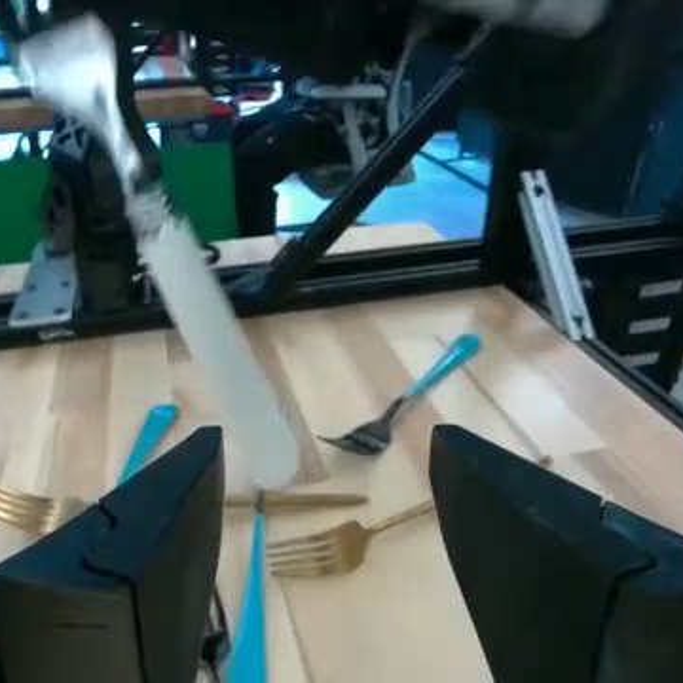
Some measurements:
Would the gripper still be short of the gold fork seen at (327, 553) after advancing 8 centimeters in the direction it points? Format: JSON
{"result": true}
